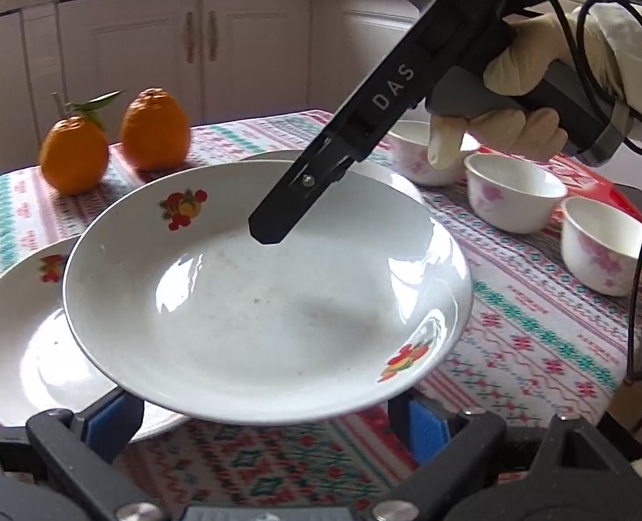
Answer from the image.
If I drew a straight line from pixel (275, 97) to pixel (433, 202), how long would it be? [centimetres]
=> Close to 98.4 centimetres.
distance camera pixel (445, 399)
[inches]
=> 9.0 inches from the camera.
